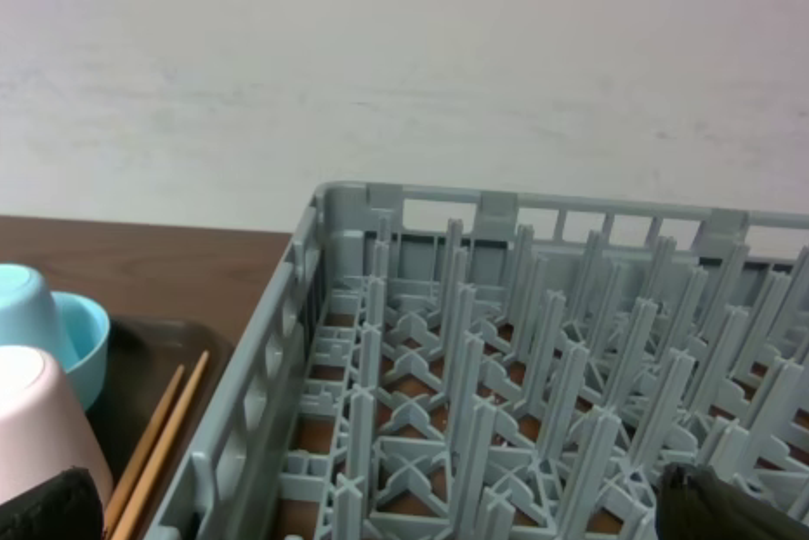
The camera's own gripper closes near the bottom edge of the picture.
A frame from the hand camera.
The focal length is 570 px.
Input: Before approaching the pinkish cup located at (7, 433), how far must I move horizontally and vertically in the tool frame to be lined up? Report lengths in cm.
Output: left: 15.2; down: 7.3
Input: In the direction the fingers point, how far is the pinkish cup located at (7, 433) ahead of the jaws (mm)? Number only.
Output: 119
